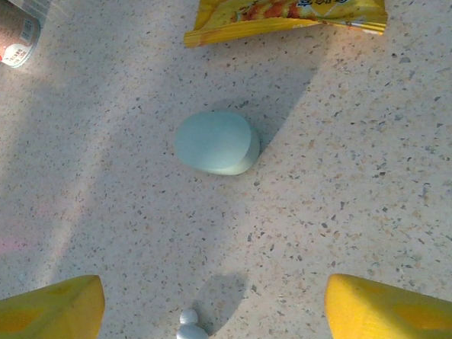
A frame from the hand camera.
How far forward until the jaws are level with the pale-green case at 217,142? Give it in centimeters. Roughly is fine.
12 centimeters
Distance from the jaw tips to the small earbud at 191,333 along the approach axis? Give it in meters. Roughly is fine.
0.06 meters
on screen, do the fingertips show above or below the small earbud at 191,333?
above
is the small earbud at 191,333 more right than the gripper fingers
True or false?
false
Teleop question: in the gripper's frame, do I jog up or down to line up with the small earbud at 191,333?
down
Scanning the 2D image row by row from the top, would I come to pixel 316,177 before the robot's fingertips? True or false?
true
